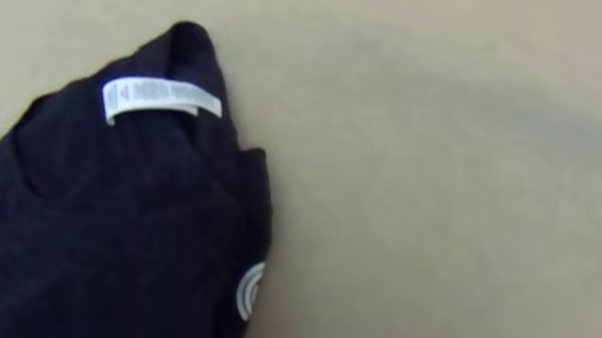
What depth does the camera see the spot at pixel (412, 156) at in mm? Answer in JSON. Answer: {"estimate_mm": 219}
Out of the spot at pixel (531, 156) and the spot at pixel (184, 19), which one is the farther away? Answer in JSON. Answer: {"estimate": "spot at pixel (184, 19)"}
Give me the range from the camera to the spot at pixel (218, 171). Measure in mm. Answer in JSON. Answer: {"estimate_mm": 207}
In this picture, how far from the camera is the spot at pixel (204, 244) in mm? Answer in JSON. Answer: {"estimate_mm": 191}
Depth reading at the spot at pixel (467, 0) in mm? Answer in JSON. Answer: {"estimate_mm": 270}
